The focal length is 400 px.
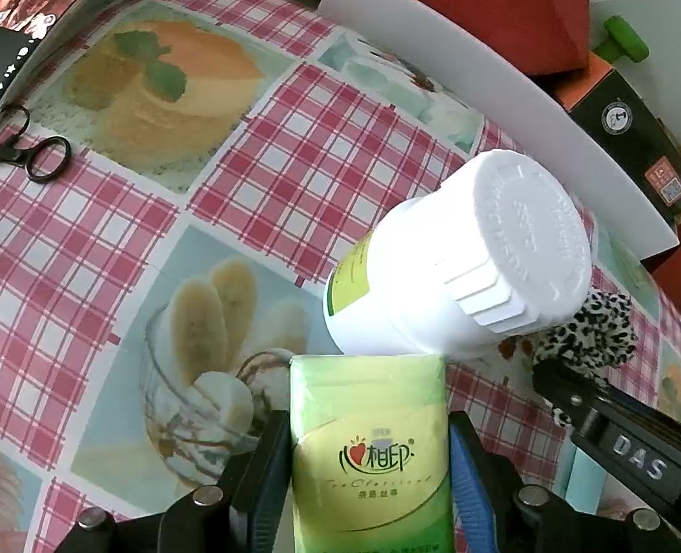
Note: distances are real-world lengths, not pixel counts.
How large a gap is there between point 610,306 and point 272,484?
191 millimetres

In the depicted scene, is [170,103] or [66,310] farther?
[170,103]

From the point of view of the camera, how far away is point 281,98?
0.660 ft

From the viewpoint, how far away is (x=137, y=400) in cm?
13.3

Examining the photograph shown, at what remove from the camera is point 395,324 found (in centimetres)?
11.8

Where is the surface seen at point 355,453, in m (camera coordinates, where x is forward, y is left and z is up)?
(0.098, -0.004, -0.047)

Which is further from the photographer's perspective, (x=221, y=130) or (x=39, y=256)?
(x=221, y=130)

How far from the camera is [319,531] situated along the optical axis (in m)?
0.089

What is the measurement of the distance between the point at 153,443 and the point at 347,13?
0.315 meters

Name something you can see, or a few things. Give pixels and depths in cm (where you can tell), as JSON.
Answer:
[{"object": "black clip", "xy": [39, 160]}, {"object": "phone", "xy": [32, 25]}, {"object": "green tissue pack", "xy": [371, 458], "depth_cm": 9.8}, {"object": "checked tablecloth", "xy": [45, 264], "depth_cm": 13.2}, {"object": "green label", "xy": [350, 279], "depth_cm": 13.9}]

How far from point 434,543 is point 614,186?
0.337 meters

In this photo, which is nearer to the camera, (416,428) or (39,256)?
(416,428)

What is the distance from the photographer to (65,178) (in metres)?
0.146

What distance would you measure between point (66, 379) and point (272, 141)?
0.474ft

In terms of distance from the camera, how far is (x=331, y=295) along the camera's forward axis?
16.0 cm

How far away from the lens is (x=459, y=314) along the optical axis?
0.328 ft

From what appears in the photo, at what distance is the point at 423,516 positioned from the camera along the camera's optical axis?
91mm

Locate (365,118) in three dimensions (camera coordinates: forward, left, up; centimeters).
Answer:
(21.7, -1.3, 9.2)
